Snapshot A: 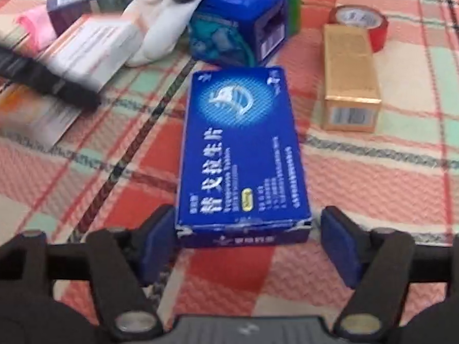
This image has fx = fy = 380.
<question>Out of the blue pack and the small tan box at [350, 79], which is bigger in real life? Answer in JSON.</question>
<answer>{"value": "blue pack"}</answer>
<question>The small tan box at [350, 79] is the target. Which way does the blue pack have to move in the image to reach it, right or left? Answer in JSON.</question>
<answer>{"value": "right"}</answer>
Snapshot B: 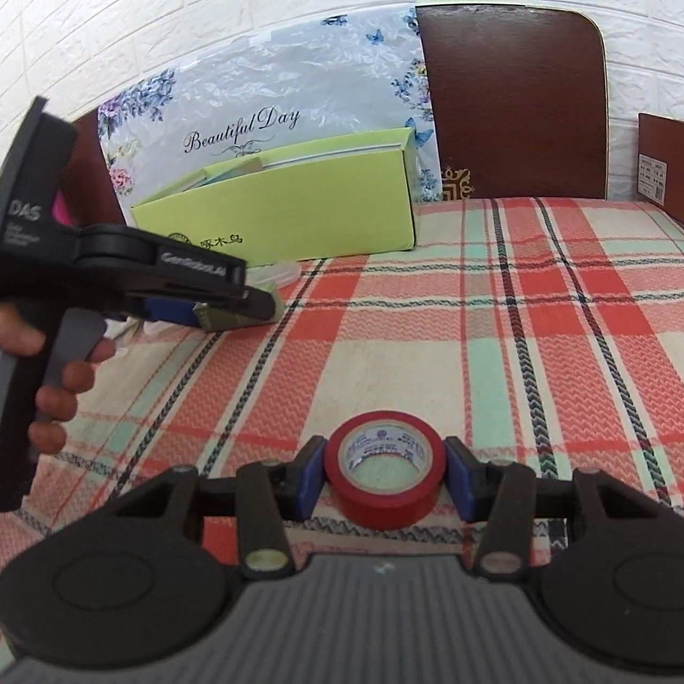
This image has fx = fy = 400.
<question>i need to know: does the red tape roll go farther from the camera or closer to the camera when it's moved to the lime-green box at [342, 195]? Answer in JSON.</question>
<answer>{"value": "farther"}</answer>
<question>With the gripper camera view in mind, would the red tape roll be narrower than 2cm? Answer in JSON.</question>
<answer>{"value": false}</answer>
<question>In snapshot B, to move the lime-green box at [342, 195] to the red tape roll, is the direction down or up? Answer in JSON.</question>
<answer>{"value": "down"}</answer>
